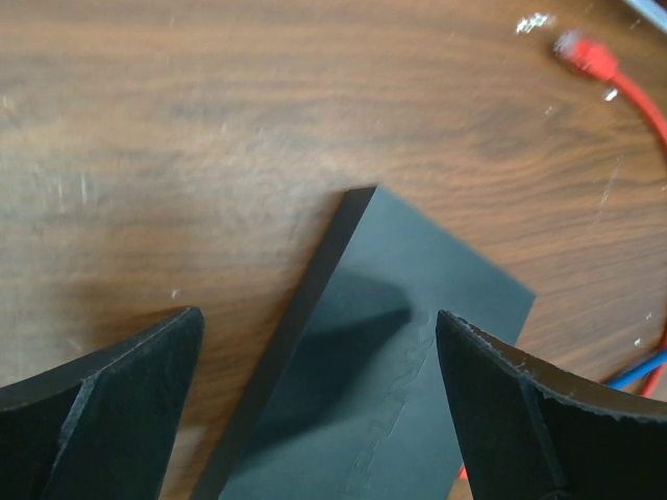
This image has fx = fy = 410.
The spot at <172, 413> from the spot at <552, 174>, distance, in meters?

roughly 0.216 m

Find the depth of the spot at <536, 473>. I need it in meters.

Close to 0.075 m.

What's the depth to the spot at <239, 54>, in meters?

Roughly 0.151 m from the viewpoint.

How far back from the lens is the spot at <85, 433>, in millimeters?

80 mm, roughly.

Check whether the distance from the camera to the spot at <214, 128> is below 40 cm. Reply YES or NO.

YES

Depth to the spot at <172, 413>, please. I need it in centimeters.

Approximately 12.3 cm.

